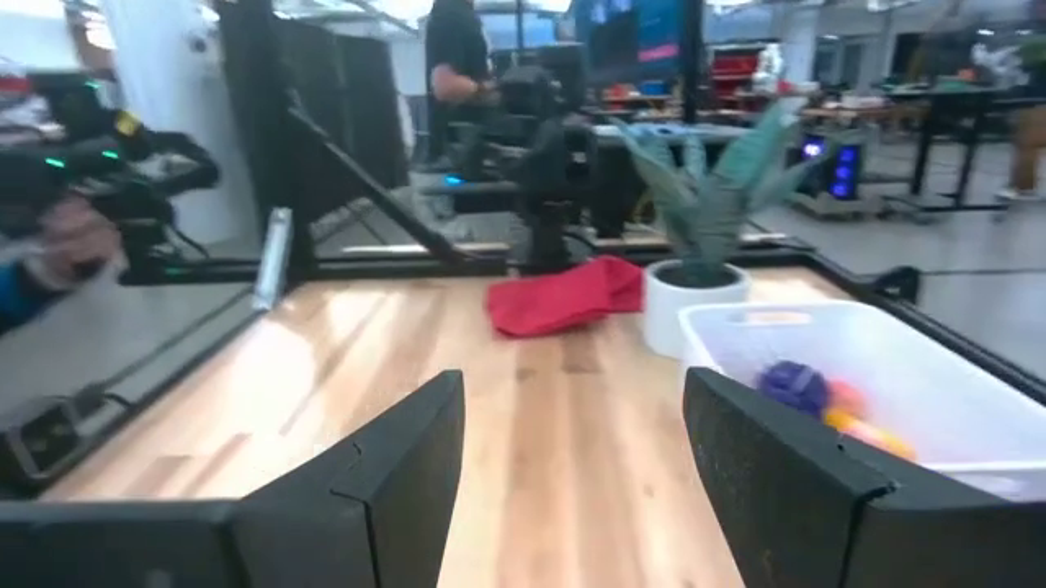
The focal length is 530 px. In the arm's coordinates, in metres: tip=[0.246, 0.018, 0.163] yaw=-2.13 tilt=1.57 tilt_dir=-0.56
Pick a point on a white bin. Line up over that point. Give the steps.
White bin: at (968, 422)
Going straight down, the gripper lands: below the picture
Gap right in the picture ≈ 0.254 m
Gap up in the picture ≈ 0.169 m
Picture right, in the arm's axes = (cos(yaw), sin(yaw)) = (cos(-2.13), sin(-2.13)) = (-0.531, -0.848)
Picture up, in the arm's axes = (-sin(yaw), cos(yaw)) = (0.848, -0.531)
Move = gap right · picture right + gap up · picture up = 0.254 · (-0.531, -0.848) + 0.169 · (0.848, -0.531) = (0.008, -0.305) m
Target = tip + move = (0.246, 0.018) + (0.008, -0.305) = (0.254, -0.287) m
Length of the move = √(0.008² + (-0.305)²) = 0.305 m
Lined up already (within 0.02 m)? 0.305 ≥ 0.02, so no
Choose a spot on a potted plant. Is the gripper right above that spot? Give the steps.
Potted plant: at (706, 198)
Going straight down, the gripper lands: below the picture
Gap right in the picture ≈ 0.144 m
Gap up in the picture ≈ 0.353 m
Picture right, in the arm's axes = (cos(yaw), sin(yaw)) = (cos(-2.13), sin(-2.13)) = (-0.531, -0.848)
Picture up, in the arm's axes = (-sin(yaw), cos(yaw)) = (0.848, -0.531)
Move = gap right · picture right + gap up · picture up = 0.144 · (-0.531, -0.848) + 0.353 · (0.848, -0.531) = (0.223, -0.310) m
Target = tip + move = (0.246, 0.018) + (0.223, -0.310) = (0.469, -0.292) m
Length of the move = √(0.223² + (-0.310)²) = 0.382 m
Lined up (within 0.02 m)? 0.382 ≥ 0.02, so no
